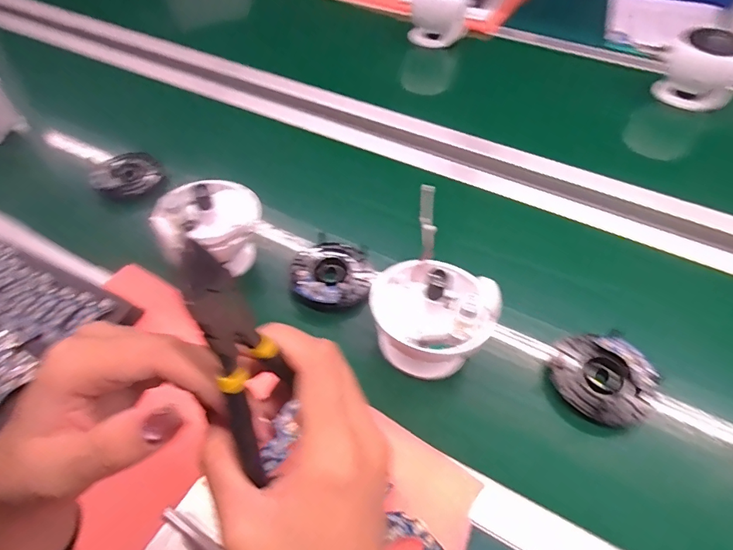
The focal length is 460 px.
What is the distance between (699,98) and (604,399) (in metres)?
0.692

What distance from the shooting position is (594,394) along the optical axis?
0.495m

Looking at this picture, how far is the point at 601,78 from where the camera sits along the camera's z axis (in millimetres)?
964

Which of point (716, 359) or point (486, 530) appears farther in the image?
point (716, 359)

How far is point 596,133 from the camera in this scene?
3.334ft

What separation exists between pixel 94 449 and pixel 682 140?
1105 millimetres

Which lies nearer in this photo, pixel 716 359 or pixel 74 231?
pixel 716 359

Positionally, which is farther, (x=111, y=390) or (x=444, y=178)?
(x=444, y=178)

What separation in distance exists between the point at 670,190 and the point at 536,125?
301 millimetres

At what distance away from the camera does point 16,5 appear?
3.635 feet

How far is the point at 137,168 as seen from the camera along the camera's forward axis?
26.74 inches

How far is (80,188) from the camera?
1.038 metres

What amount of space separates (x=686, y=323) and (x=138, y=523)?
40.45 inches

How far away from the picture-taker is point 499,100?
3.517ft

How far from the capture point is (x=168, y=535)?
377 millimetres

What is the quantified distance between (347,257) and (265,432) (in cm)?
40.3

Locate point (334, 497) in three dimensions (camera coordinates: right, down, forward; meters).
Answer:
(-0.013, 0.086, 0.177)

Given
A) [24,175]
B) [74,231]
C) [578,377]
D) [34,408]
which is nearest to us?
[34,408]

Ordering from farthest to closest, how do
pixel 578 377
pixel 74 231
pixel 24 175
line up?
pixel 74 231 → pixel 24 175 → pixel 578 377

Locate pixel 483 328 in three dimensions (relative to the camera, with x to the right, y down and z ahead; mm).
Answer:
(113, 52, 459)

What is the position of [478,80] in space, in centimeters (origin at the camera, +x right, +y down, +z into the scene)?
(25.0, -43.9, 105.7)

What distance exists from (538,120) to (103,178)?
2.955ft

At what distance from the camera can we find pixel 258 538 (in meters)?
0.174
